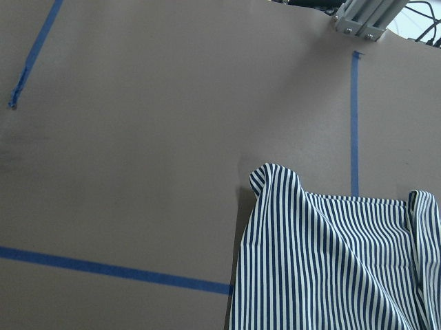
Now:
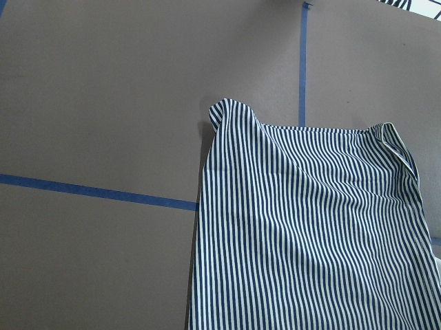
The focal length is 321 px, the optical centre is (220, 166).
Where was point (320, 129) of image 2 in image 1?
[373, 197]
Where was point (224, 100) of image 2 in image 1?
[265, 164]
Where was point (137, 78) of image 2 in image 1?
[171, 137]
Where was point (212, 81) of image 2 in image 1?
[252, 141]
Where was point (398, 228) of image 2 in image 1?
out of view
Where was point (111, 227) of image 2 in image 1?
[134, 314]
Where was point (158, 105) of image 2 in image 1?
[192, 169]
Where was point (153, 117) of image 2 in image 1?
[186, 183]
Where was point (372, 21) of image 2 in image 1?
[431, 71]
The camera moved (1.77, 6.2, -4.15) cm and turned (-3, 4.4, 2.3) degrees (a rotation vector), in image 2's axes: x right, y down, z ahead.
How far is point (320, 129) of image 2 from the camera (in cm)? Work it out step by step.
Match in image 1: (373, 197)
Lens distortion: small
Corrected for the turn = (373, 197) rotated by (3, -4.4, -2.3) degrees = (344, 174)
Parallax in y = 174 - 129 = 45 px
Pixels from centre = 174 - 166 = 8 px
Depth = (focal length * move down - pixels from centre * move ahead) / parallax = (321 * 6.2 - 8 * (-4.15)) / 45 = (1990.2 - (-33.2)) / 45 = 2023.4 / 45 = 45.0 cm
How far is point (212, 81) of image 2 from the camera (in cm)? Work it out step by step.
Match in image 1: (252, 141)
Lens distortion: small
Corrected for the turn = (252, 141) rotated by (3, -4.4, -2.3) degrees = (226, 123)
Parallax in y = 123 - 81 = 42 px
Pixels from centre = 123 - 166 = -43 px
Depth = (focal length * move down - pixels from centre * move ahead) / parallax = (321 * 6.2 - (-43) * (-4.15)) / 42 = (1990.2 - 178.45) / 42 = 1811.75 / 42 = 43.1 cm
